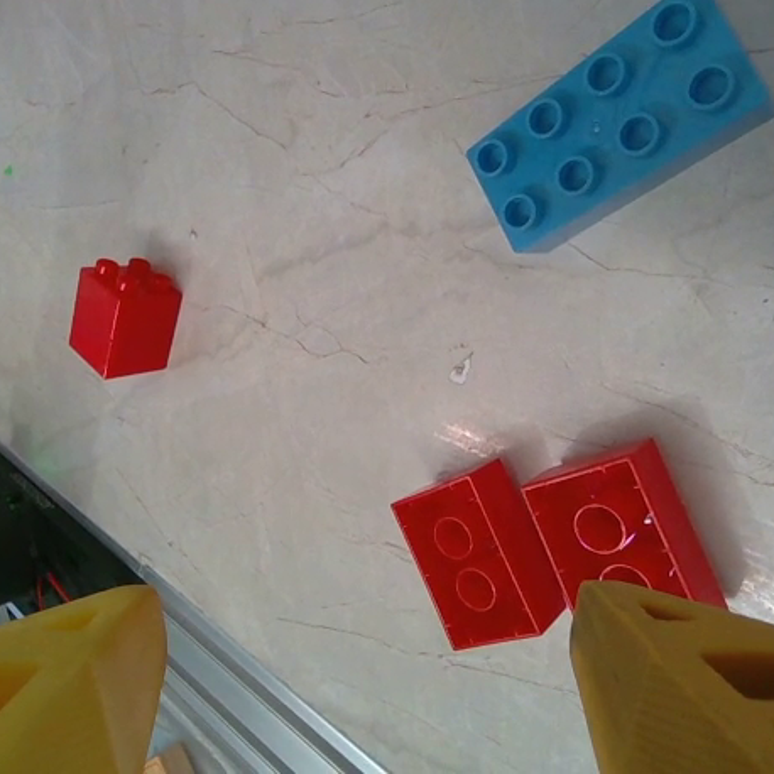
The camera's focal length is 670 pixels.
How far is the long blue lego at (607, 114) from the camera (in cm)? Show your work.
True span ≈ 3.4 cm
Endpoints: (578, 64), (652, 189)
Span in the image = √((652 - 578)² + (189 - 64)²) = 145 px
Distance = focal length × true span / span in the image = 670 × 3.4 / 145 = 15.7 cm
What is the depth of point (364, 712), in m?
0.260
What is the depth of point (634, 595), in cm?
8.3
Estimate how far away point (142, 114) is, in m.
0.291
